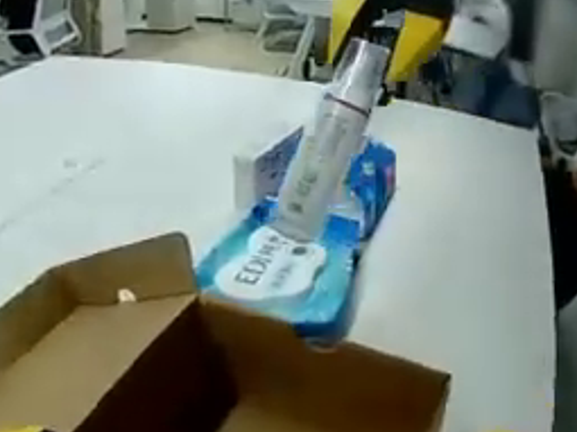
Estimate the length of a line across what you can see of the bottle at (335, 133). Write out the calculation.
Actual size ~ 11.9 cm
Edge pixels: (287, 236), (377, 46)
Size in pixels = sqrt((377 - 287)**2 + (236 - 46)**2) = 210 px
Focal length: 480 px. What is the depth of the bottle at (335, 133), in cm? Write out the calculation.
Depth = focal length * actual size / size in pixels = 480 * 11.9 / 210 = 27.2 cm
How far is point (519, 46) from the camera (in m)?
1.533
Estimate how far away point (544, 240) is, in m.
0.476
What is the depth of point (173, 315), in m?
0.267
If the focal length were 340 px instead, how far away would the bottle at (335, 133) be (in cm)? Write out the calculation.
Depth = focal length * actual size / size in pixels = 340 * 11.9 / 210 = 19.3 cm
